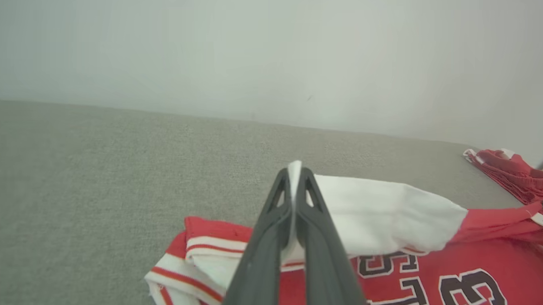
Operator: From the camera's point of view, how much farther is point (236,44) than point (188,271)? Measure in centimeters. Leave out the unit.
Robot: 31.0
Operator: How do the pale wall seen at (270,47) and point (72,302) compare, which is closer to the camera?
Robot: point (72,302)
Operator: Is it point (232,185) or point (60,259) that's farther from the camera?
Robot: point (232,185)
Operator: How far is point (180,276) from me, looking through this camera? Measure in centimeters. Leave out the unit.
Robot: 16.1
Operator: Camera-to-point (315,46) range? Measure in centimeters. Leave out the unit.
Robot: 50.5
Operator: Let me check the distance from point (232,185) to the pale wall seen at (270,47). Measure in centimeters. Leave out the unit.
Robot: 33.9
